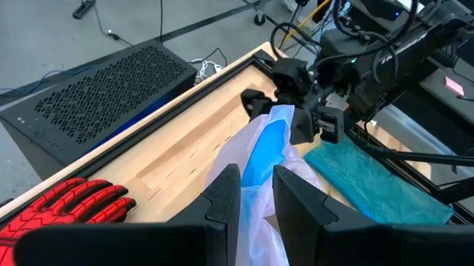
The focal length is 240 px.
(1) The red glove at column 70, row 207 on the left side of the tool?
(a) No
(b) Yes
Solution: b
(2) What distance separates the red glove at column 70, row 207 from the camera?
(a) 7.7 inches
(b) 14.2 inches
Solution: b
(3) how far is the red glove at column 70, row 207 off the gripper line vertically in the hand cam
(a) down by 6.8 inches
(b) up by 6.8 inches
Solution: a
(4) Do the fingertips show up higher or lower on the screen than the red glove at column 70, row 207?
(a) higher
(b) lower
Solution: a
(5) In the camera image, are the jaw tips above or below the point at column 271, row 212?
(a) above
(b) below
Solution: a
